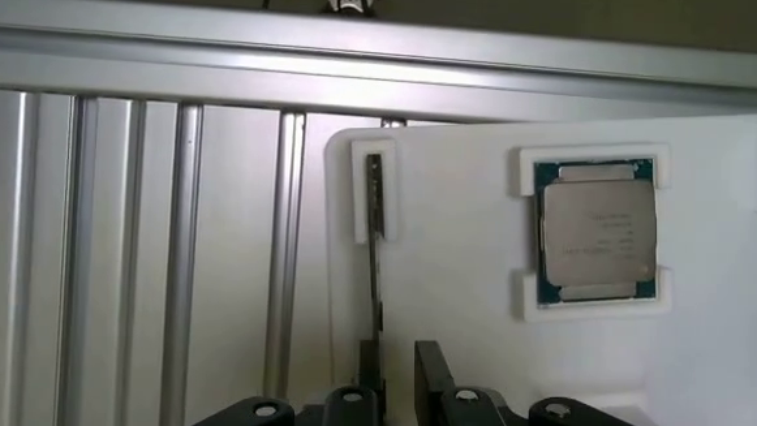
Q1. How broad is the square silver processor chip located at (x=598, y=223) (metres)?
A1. 0.04

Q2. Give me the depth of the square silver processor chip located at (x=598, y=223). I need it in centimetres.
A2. 19

